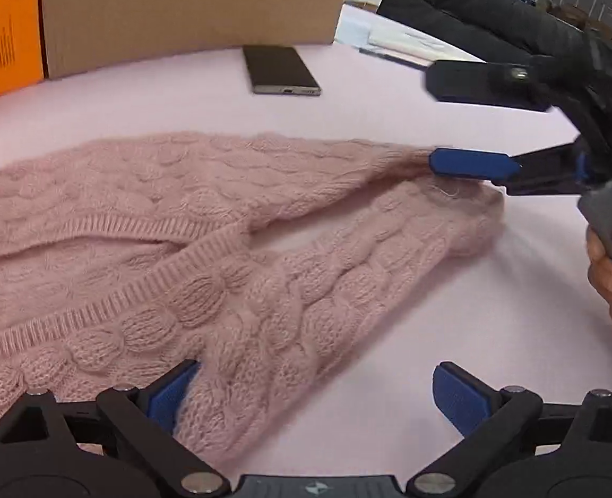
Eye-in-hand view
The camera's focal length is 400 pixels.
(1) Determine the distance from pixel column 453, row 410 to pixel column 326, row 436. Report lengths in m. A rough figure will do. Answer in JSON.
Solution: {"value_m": 0.06}
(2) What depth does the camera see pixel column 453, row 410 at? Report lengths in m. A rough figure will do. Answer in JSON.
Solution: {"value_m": 0.12}
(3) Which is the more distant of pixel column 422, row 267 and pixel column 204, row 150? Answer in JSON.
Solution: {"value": "pixel column 204, row 150"}
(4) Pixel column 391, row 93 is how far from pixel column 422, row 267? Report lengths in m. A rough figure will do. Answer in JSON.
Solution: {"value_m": 0.31}
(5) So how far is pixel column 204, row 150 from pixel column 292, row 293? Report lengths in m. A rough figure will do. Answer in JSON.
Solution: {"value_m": 0.14}
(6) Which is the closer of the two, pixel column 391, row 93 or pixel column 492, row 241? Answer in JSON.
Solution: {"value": "pixel column 492, row 241"}
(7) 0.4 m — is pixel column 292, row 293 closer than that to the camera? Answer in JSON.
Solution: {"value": true}
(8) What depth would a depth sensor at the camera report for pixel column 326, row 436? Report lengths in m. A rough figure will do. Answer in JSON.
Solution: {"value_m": 0.15}
